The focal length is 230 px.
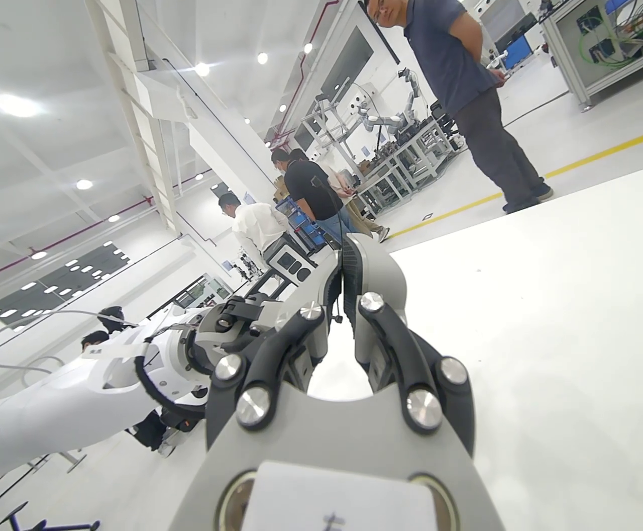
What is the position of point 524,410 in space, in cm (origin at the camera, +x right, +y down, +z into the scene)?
(17.6, 15.6, 21.5)

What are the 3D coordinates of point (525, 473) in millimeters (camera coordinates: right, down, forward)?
(152, 185, 183)

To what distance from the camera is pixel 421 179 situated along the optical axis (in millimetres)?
3878

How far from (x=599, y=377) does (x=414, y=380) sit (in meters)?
0.258

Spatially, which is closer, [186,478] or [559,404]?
[559,404]

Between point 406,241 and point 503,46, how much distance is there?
5.905m

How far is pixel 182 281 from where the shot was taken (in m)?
6.054

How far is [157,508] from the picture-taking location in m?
1.656

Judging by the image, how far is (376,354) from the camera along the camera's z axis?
86 mm

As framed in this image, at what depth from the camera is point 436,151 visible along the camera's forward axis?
13.189 ft

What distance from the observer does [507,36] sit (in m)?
4.947

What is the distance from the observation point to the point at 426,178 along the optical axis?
3.925 m

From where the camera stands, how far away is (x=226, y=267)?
6429 millimetres

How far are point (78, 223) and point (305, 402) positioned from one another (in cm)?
813.7

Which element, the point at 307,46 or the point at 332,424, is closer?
the point at 332,424

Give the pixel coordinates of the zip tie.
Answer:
(341,233)

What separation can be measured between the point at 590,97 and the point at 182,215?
26.671ft

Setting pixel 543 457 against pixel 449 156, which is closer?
pixel 543 457
